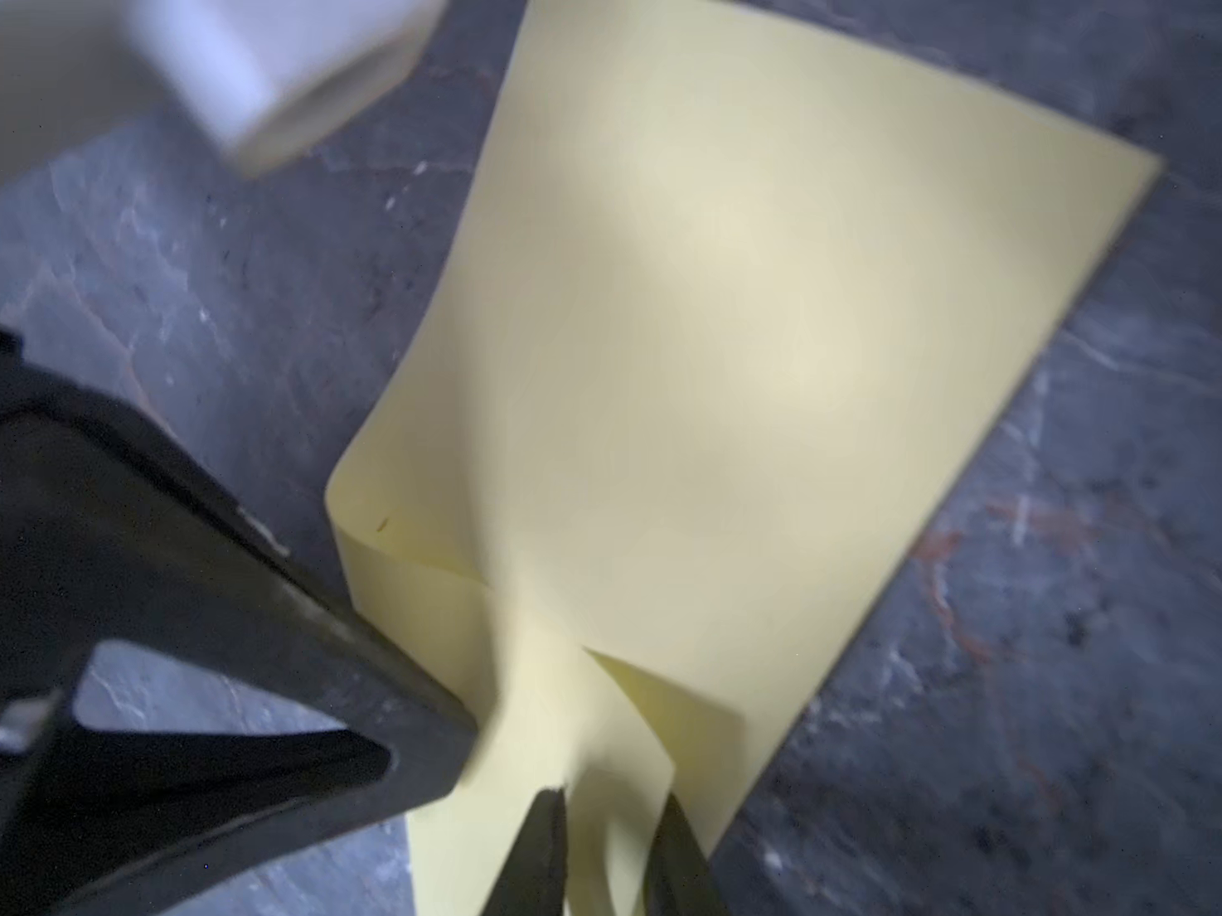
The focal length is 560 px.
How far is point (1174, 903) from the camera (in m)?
0.074
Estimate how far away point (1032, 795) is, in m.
0.079
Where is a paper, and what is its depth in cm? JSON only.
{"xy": [782, 239], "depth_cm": 9.1}
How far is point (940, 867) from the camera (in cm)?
8.3
